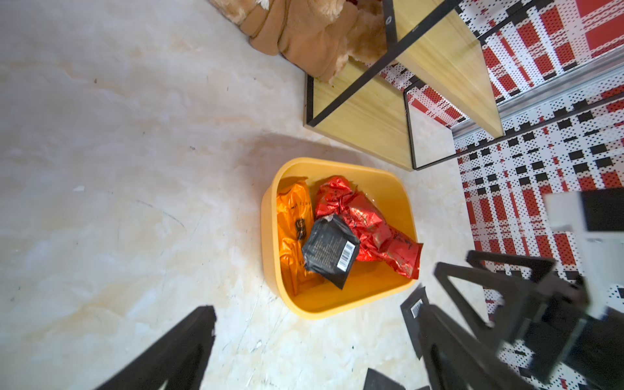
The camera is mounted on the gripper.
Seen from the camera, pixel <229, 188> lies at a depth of 26.4 centimetres.
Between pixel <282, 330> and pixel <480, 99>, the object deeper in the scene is pixel <480, 99>.
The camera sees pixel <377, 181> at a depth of 36.0 centimetres.
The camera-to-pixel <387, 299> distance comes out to 37.3 centimetres.
